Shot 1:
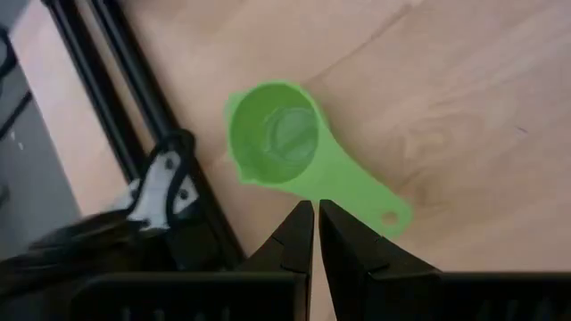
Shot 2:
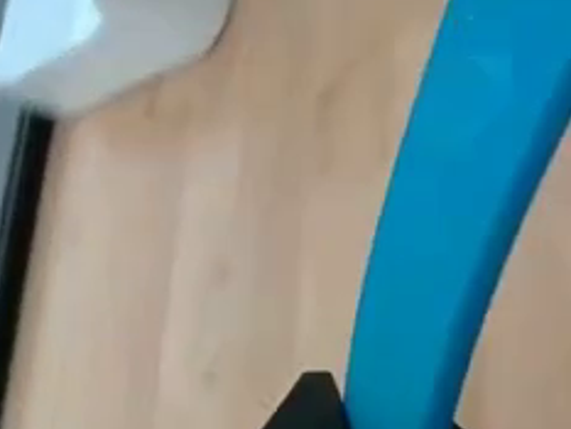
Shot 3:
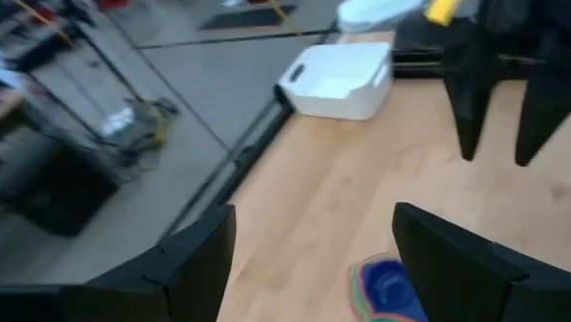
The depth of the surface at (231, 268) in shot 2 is 15.4 inches.
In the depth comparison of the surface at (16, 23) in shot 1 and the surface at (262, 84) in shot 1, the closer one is the surface at (262, 84) in shot 1.
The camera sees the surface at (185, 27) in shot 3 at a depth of 176.7 inches.
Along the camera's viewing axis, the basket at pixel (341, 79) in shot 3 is 26.7 inches out.
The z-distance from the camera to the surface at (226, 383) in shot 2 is 14.4 inches.
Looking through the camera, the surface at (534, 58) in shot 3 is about 8.7 inches away.
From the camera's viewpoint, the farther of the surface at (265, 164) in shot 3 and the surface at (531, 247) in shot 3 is the surface at (265, 164) in shot 3.
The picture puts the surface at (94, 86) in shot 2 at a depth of 20.0 inches.
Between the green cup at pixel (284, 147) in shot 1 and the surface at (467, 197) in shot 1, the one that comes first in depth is the surface at (467, 197) in shot 1.
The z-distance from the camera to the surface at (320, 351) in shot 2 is 13.1 inches.
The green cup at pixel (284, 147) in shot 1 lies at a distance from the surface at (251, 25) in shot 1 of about 4.1 inches.
